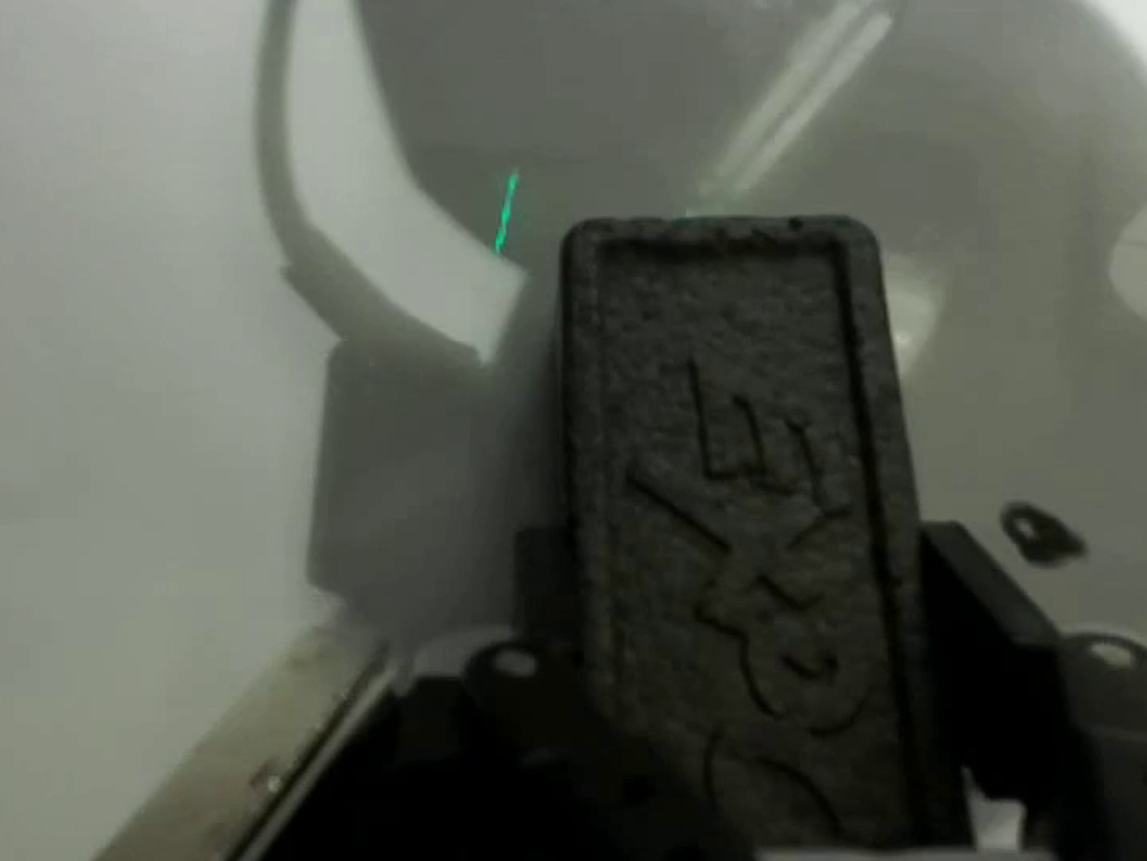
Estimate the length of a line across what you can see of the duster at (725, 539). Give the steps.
Physical size ≈ 4.7 cm
Endpoints: (575, 564), (914, 509)
Size in pixels = sqrt((914 - 575)^2 + (564 - 509)^2) = 343 px
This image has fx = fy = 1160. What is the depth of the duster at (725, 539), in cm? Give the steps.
Depth = focal length * physical size / size in pixels = 1160 * 4.7 / 343 = 15.9 cm
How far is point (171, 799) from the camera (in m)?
0.100
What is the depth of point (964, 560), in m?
0.151
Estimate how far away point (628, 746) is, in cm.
10.2
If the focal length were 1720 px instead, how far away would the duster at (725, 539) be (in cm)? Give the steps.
Depth = focal length * physical size / size in pixels = 1720 * 4.7 / 343 = 23.6 cm
